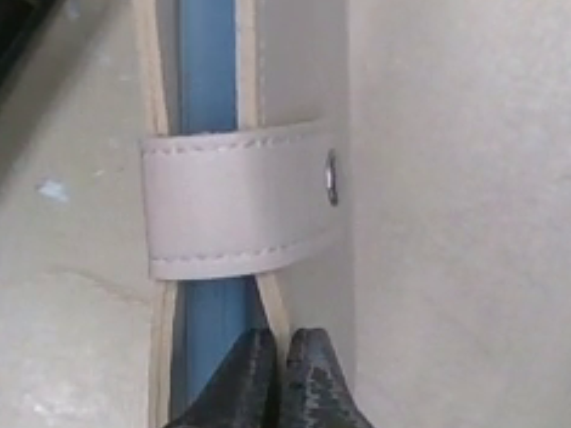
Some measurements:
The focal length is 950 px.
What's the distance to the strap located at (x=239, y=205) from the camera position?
0.138 meters or so.

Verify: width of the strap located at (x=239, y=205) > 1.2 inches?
no

